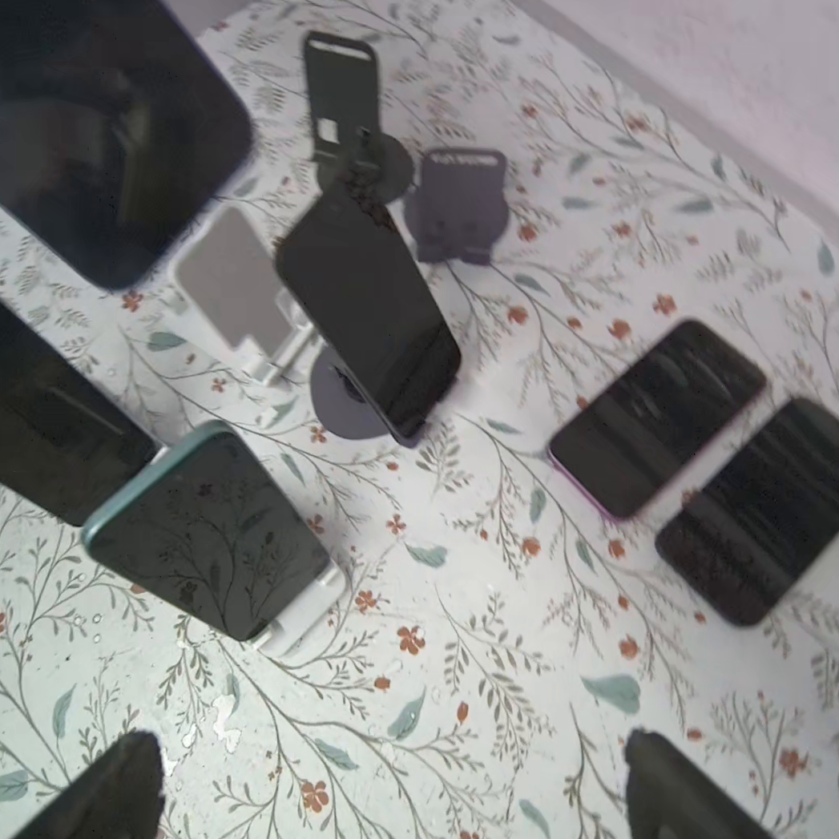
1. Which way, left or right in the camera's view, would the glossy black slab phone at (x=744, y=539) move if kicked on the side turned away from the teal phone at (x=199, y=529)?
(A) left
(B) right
(A) left
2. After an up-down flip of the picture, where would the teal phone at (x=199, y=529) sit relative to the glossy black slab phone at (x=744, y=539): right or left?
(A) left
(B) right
(A) left
